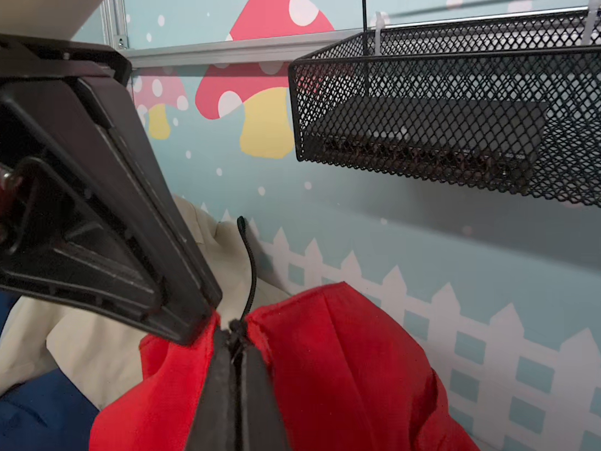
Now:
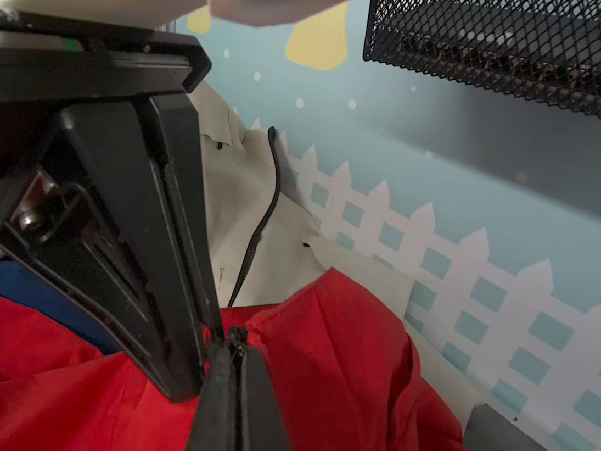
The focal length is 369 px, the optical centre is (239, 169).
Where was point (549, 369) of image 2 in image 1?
[545, 415]
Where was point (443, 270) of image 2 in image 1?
[424, 330]
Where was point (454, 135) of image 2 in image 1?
[400, 201]
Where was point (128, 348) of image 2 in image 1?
moved
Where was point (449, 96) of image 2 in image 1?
hidden
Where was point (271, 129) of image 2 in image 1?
[240, 218]
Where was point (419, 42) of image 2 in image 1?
[338, 143]
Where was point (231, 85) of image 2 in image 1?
[196, 183]
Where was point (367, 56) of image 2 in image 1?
[301, 157]
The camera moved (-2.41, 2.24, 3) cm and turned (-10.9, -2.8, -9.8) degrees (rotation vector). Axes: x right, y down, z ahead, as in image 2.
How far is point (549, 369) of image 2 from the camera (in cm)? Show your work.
Match in image 1: (545, 415)
Lens distortion: small, but non-square pixels can throw off triangulation
Estimated depth: about 40.5 cm
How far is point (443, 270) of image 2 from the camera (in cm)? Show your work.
Match in image 1: (424, 330)
Lens distortion: small, but non-square pixels can throw off triangulation
Estimated depth: about 46.7 cm
